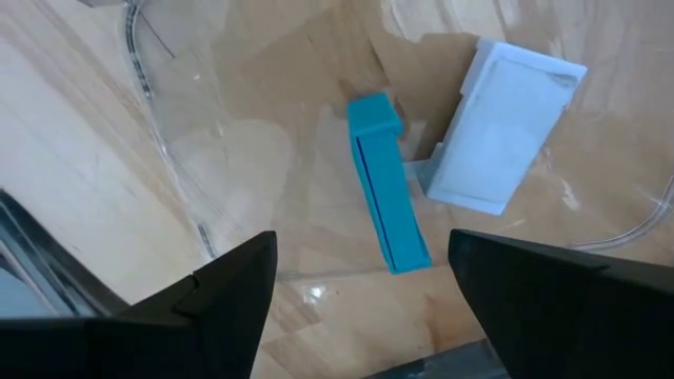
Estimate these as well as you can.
distance between the teal block at 385,184 and the pale-blue block at 500,126 - 4.9 cm
the pale-blue block at 500,126 depth (from camera) - 12.4 cm
which farther the teal block at 385,184 or pixel 591,139 - Pixel 591,139
farther of pixel 160,67 and pixel 526,328 - Pixel 160,67
point-to-point distance pixel 160,67–pixel 17,291 - 16.3 cm
